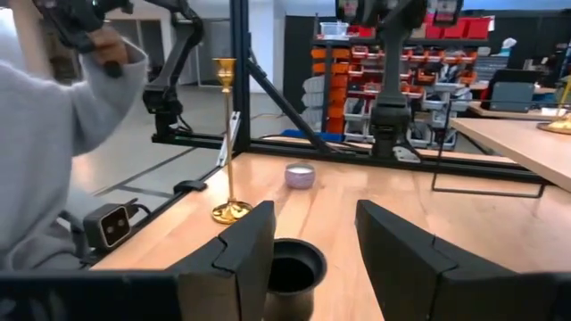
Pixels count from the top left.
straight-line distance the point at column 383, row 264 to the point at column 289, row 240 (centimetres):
5.1
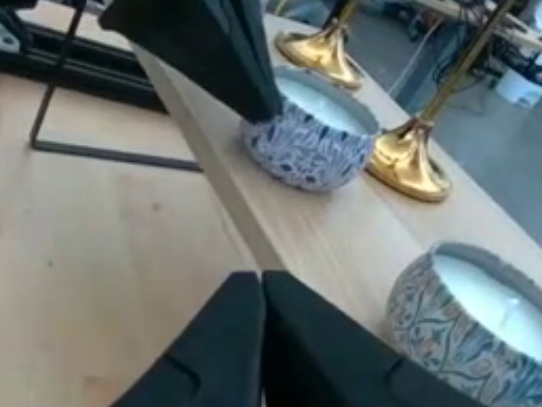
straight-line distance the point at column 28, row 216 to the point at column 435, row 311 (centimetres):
29.5
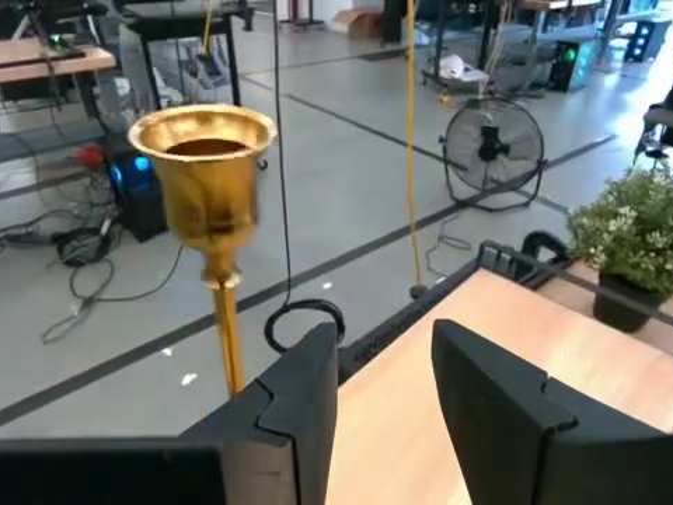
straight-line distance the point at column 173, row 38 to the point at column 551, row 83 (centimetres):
400.5
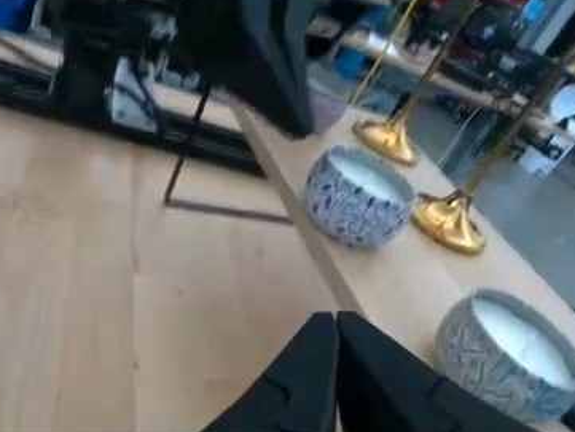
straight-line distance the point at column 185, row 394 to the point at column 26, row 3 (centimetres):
205.0
